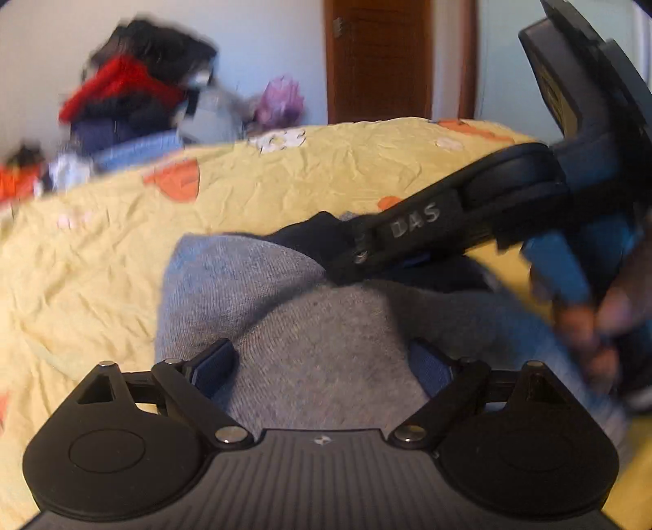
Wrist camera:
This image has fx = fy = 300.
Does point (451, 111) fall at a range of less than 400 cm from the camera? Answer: yep
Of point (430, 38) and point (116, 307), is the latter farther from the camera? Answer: nope
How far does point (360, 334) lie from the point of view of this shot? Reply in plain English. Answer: Looks like 14 cm.
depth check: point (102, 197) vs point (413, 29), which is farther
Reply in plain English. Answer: Point (413, 29) is the farther one.
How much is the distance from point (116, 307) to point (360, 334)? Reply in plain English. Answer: They're about 20 cm apart.
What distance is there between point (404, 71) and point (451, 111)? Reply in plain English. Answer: About 50 cm apart.
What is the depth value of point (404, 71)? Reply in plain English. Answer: Approximately 194 cm.
